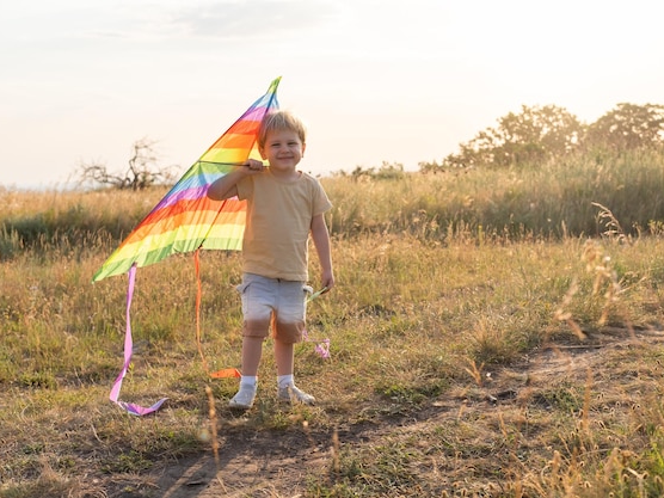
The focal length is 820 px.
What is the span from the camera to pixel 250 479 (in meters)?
3.92

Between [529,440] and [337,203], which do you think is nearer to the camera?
[529,440]

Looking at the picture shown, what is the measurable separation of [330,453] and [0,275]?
6170 millimetres

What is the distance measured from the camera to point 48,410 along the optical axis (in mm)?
5043

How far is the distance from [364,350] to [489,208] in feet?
22.8

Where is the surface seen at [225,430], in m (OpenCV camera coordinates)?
(-0.59, 1.00, 4.55)

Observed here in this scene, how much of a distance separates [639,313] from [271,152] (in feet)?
10.2

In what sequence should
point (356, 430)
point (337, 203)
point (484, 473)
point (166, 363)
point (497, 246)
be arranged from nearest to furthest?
point (484, 473) < point (356, 430) < point (166, 363) < point (497, 246) < point (337, 203)

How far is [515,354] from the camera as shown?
5.41 m

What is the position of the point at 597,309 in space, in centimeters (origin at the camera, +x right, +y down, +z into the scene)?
(197, 45, 607)

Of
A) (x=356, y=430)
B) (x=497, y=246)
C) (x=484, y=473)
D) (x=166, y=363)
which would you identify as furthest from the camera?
(x=497, y=246)

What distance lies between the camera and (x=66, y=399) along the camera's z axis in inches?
208

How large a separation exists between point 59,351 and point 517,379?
3696mm

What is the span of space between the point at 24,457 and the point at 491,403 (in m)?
2.52

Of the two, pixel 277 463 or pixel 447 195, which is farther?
pixel 447 195

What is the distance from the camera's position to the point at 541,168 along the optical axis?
1463cm

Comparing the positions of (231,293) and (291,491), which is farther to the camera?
(231,293)

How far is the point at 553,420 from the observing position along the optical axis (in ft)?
13.8

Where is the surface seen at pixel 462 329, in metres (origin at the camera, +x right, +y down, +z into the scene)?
(0.98, 0.60, 6.16)

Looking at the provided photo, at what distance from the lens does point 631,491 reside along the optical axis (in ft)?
9.99

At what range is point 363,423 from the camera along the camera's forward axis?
15.0ft

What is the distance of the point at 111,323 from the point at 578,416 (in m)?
4.59

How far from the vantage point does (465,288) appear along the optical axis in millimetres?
7711
